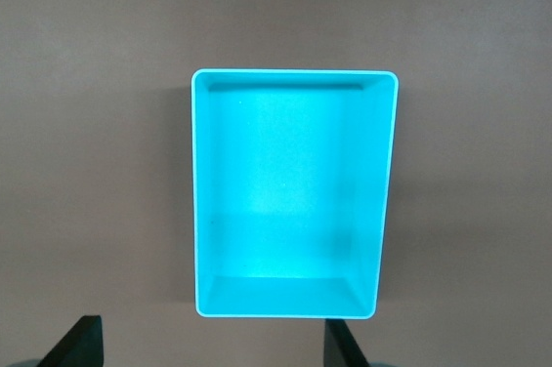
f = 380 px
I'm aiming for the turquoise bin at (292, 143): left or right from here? right
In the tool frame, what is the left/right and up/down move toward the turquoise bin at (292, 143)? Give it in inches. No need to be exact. right by 3 inches / up by 3 inches
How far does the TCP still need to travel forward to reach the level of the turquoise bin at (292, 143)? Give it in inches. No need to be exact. 15 inches
